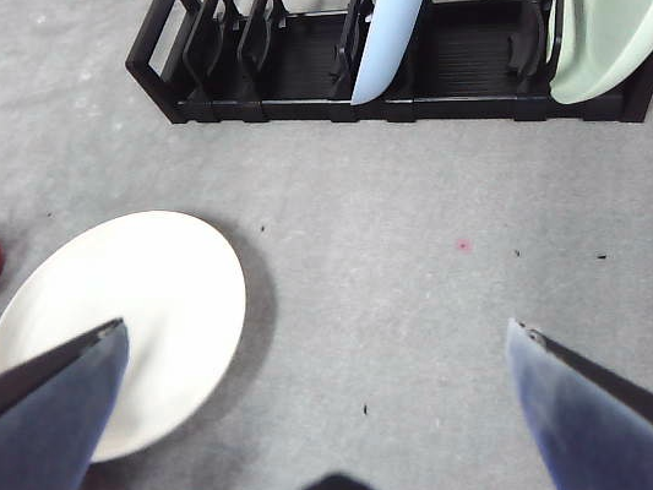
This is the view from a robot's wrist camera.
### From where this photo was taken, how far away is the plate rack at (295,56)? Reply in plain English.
Looking through the camera, the plate rack at (295,56) is about 50.9cm away.

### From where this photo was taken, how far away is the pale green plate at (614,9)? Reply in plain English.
Looking through the camera, the pale green plate at (614,9) is about 37.3cm away.

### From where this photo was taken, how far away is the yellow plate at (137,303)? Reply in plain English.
Looking through the camera, the yellow plate at (137,303) is about 44.1cm away.

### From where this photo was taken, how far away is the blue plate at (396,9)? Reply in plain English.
Looking through the camera, the blue plate at (396,9) is about 32.3cm away.

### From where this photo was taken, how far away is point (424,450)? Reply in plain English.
Looking through the camera, point (424,450) is about 34.5cm away.

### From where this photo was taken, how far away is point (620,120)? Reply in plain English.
Looking through the camera, point (620,120) is about 39.9cm away.

